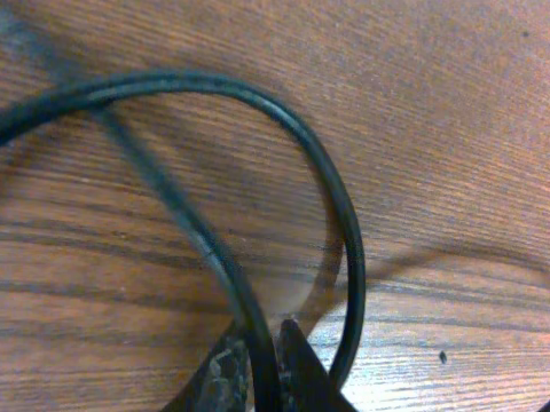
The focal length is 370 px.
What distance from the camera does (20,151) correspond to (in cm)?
8.7

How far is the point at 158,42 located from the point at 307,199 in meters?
0.064

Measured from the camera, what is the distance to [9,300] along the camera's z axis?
86 millimetres

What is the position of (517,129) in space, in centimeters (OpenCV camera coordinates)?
(11.2, -3.5, 17.1)

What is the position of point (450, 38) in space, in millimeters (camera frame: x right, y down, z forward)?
(72, -68, 151)

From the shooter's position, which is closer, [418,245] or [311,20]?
[311,20]

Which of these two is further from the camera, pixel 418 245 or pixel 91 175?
pixel 418 245

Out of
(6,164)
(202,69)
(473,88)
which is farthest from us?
(473,88)

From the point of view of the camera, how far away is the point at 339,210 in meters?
0.124

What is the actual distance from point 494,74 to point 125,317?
0.175 meters

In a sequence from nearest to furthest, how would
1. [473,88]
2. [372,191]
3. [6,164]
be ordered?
[6,164], [372,191], [473,88]

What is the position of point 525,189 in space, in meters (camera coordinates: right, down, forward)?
(0.118, -0.008, 0.175)

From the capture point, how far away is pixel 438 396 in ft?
0.492

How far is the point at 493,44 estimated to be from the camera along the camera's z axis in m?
0.163

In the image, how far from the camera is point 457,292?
0.154 metres

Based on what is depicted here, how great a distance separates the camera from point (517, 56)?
0.171m

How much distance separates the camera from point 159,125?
10.1 centimetres

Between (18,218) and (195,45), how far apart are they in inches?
2.53

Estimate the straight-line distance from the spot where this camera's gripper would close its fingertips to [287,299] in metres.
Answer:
0.025

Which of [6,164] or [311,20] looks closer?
[6,164]

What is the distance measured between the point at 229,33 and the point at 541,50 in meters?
0.160

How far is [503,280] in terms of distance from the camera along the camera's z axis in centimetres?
16.8

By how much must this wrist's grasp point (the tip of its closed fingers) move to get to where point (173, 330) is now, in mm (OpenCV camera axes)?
(-26, 1, 8)

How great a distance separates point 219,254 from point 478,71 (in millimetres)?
136

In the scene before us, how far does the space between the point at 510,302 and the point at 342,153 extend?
0.114 metres

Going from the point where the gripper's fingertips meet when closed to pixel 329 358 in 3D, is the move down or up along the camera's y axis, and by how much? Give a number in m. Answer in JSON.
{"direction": "down", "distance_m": 0.018}

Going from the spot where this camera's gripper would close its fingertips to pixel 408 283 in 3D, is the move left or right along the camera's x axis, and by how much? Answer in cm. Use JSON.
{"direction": "right", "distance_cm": 5.3}
